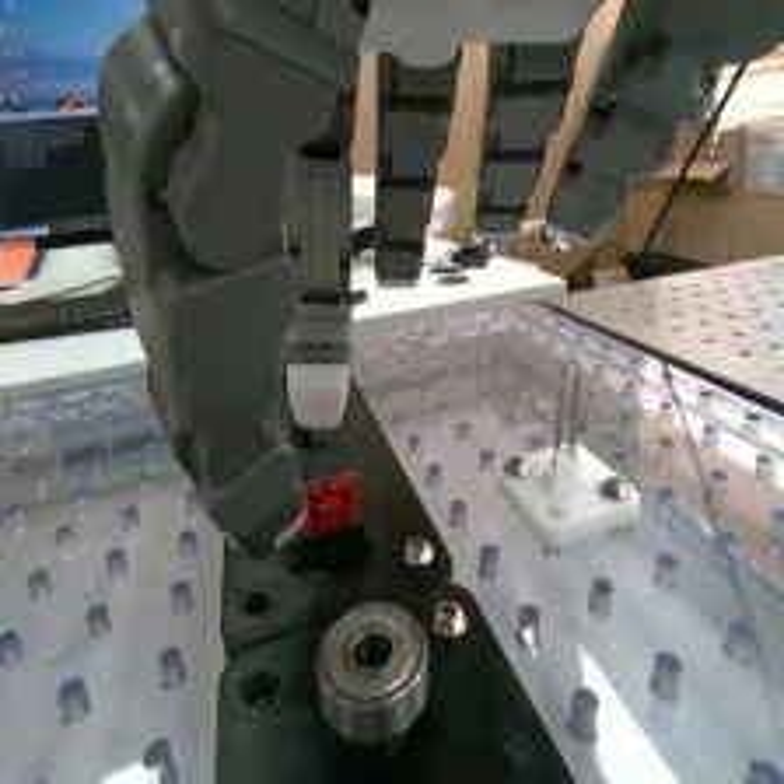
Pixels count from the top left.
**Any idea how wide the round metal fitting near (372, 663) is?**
22 mm

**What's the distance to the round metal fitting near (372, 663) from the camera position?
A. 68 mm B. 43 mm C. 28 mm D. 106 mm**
D.

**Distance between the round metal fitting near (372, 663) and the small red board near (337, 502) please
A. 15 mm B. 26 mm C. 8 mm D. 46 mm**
D.

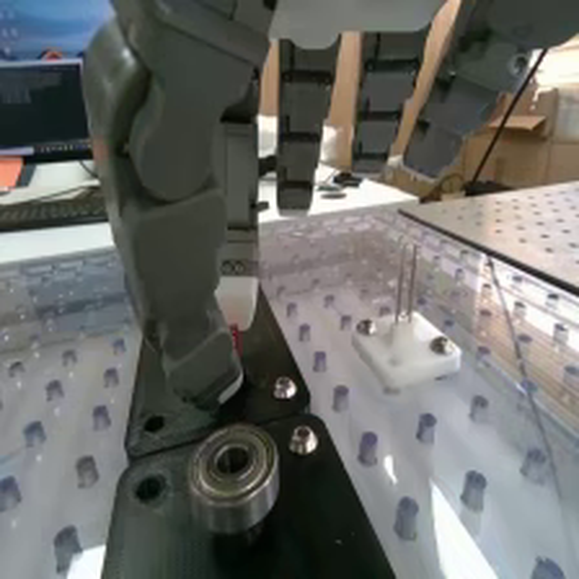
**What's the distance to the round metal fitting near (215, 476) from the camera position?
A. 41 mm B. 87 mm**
B.

